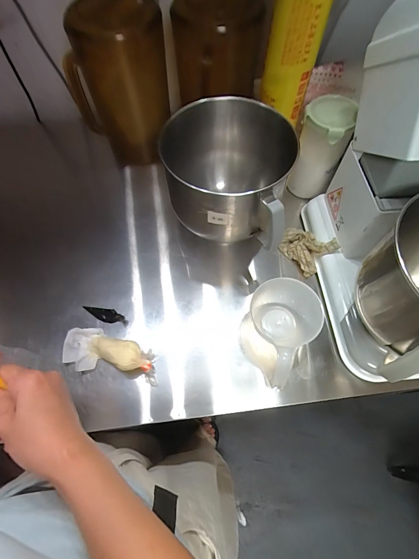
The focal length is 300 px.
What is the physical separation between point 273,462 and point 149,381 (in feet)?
3.05

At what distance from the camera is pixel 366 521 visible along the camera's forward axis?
112.4 cm

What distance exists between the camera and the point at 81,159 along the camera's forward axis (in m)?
1.15

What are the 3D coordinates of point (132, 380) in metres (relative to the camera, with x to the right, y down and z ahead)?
(-0.136, 0.179, 0.537)

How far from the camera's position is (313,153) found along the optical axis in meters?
0.62

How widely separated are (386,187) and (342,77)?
338mm

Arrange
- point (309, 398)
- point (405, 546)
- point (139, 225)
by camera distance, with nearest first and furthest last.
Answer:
point (309, 398) → point (139, 225) → point (405, 546)

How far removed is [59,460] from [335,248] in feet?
1.81

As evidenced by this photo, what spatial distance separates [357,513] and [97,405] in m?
1.17

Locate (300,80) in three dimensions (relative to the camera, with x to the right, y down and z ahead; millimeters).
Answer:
(159, -348, 529)

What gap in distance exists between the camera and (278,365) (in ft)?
1.66

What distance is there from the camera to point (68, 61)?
550 millimetres

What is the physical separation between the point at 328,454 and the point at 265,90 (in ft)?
4.17

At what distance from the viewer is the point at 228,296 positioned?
0.61m

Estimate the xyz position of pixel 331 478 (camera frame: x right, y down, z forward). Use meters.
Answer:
(0.473, 0.769, 1.170)

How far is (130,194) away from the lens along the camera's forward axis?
735 mm

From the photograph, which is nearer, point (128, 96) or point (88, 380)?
point (88, 380)

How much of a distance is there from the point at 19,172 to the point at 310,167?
1187mm

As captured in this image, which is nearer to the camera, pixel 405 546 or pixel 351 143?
pixel 351 143

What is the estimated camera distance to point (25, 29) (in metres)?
0.74

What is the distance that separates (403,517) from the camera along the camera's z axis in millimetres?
1124

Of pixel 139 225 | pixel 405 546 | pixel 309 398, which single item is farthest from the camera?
pixel 405 546

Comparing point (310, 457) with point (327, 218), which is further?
point (310, 457)
